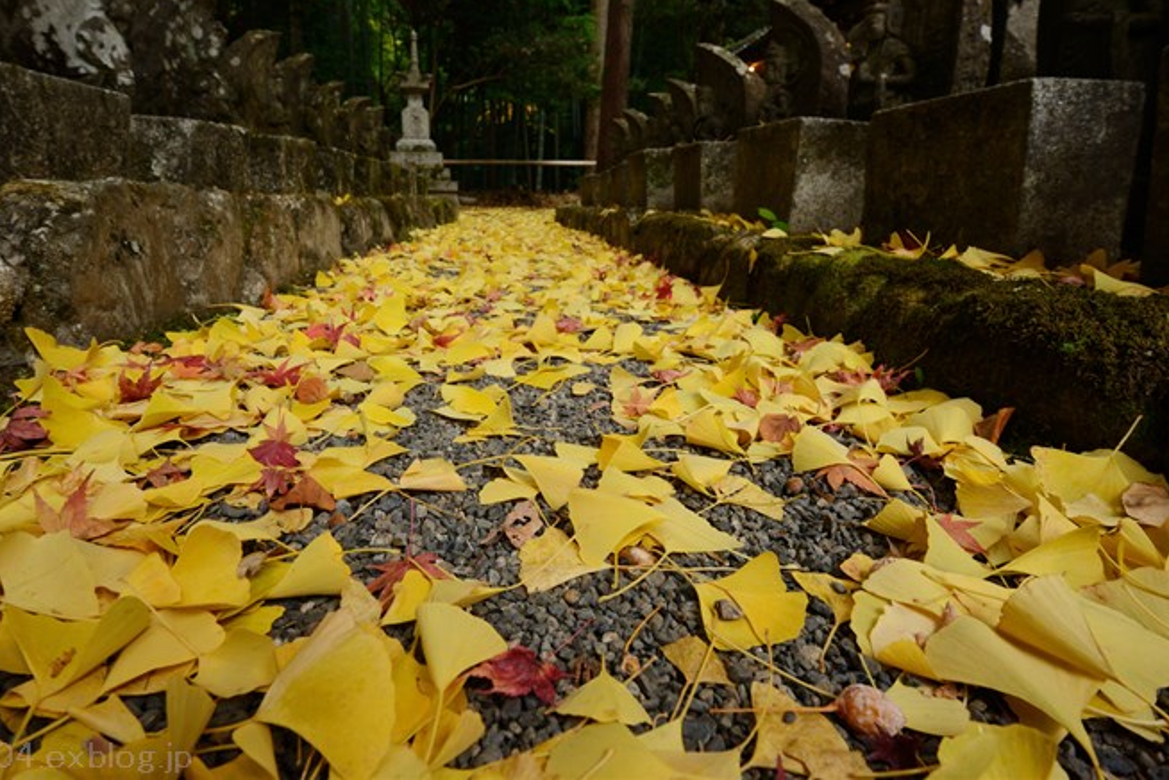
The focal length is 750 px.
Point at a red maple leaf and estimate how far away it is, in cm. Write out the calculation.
Pixel: (521, 675)
Edge pixels: (472, 668), (565, 677)
Apparent size = sqrt((565 - 472)^2 + (677 - 668)^2) = 93 px
Real size: about 3.8 cm
Distance = focal length * real size / apparent size = 750 * 3.8 / 93 = 30.6 cm
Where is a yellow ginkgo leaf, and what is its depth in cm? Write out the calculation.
Pixel: (1012, 673)
Edge pixels: (932, 635), (1084, 707)
Apparent size = sqrt((1084 - 932)^2 + (707 - 635)^2) = 168 px
Real size: about 6.7 cm
Distance = focal length * real size / apparent size = 750 * 6.7 / 168 = 29.9 cm
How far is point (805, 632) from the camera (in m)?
0.335
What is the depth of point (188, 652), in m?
0.309
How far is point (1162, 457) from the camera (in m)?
0.416
